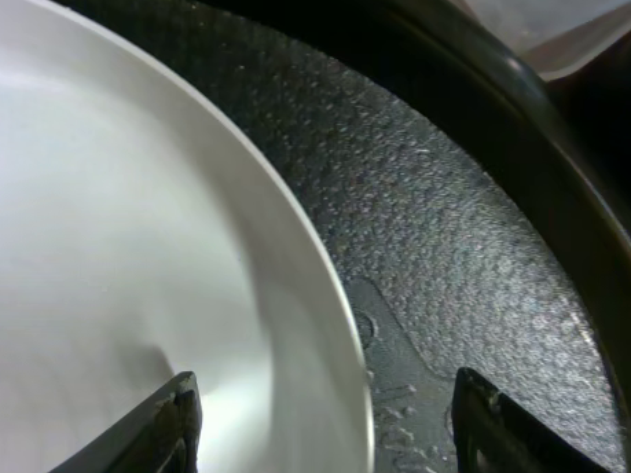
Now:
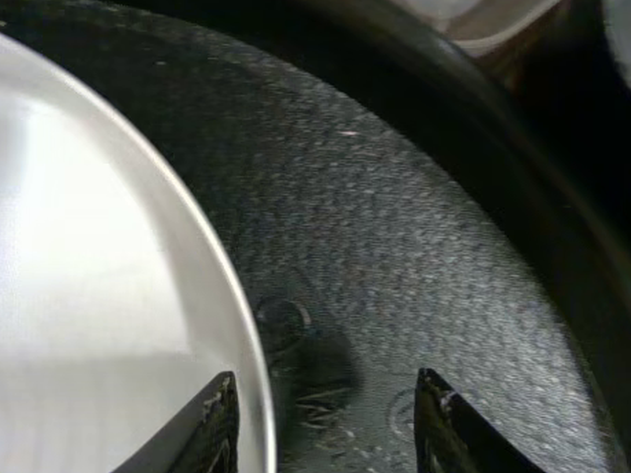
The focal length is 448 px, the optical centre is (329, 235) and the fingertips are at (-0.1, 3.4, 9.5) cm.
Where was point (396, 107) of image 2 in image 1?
[466, 129]
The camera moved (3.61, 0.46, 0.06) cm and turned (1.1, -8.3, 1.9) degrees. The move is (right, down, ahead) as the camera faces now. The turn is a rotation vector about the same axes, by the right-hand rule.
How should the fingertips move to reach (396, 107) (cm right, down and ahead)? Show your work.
Same point in image 1: (466, 129)
Lens distortion: small
Corrected for the turn = (466, 129) rotated by (-1.1, 8.3, -1.9) degrees = (536, 126)
Shift in x = 536 - 396 = 140 px
Pixels from centre = 536 - 329 = 207 px
Depth = (focal length * move right - pixels from centre * move ahead) / shift = (448 * 3.61 - 207 * 0.06) / 140 = (1617.28 - 12.42) / 140 = 1604.86 / 140 = 11.5 cm
Right of the camera = (x - centre x) * depth / focal length = (396 - 329) * 11.5 / 448 = 1.7 cm
Down from the camera = (y - centre y) * depth / focal length = (107 - 235) * 11.5 / 448 = -3.3 cm
Offset = (right, down, depth) - fingertips = (1.7, -3.3, 11.5) - (-0.1, 3.4, 9.5) = (1.8, -6.7, 2.0) cm
Between the fingers? no
